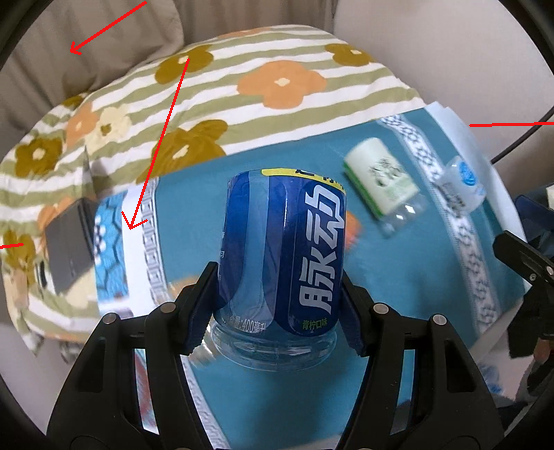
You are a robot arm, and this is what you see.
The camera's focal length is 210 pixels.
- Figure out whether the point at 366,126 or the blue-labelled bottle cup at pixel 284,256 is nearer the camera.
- The blue-labelled bottle cup at pixel 284,256
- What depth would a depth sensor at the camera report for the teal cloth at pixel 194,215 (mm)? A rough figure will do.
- Approx. 257 millimetres
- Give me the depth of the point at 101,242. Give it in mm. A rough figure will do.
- Approx. 240 millimetres
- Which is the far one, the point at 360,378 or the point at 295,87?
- The point at 295,87
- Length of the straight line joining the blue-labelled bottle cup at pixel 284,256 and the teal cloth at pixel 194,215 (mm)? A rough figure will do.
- Approx. 209 millimetres
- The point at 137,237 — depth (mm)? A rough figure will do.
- Approx. 245 millimetres
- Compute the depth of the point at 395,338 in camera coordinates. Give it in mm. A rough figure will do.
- Approx. 56 millimetres
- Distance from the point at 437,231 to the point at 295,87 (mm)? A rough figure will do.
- Approx. 589 millimetres
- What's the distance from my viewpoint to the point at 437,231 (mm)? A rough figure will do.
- Approx. 243 millimetres
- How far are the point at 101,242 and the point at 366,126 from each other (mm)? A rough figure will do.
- Approx. 470 millimetres
